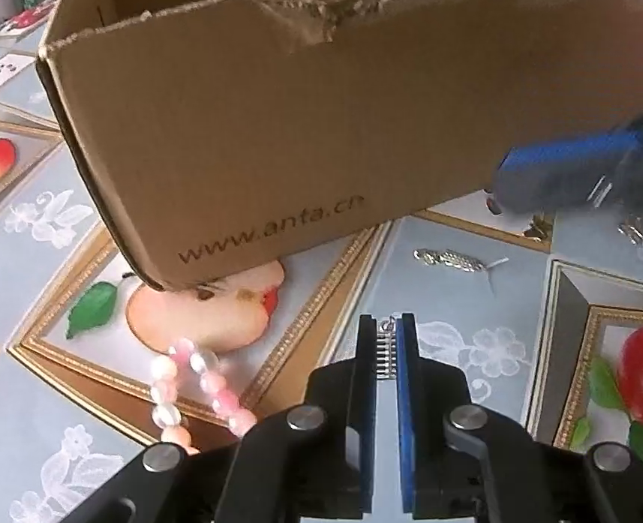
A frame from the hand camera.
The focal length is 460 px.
Prompt: What's the z-distance of the cardboard box located at 369,100 from the camera? Use centimeters.
Response: 14.3

Prompt: Looking at this photo, what's the depth of the small silver fish-shaped charm located at 453,259? Use centimeters.
Response: 19.1

Prompt: How much distance separates the camera from the spot at 57,114? Use centimeters.
Response: 10.7

Prompt: The spot at 416,365 is how far from the camera? Use centimeters.
Response: 9.6

Prompt: farther from camera: the spot at 325,229 than the fruit-patterned tablecloth located at 534,362? True or false?
Response: true

Prompt: Depth estimate for the spot at 398,165, please. Use centimeters.
Response: 17.6

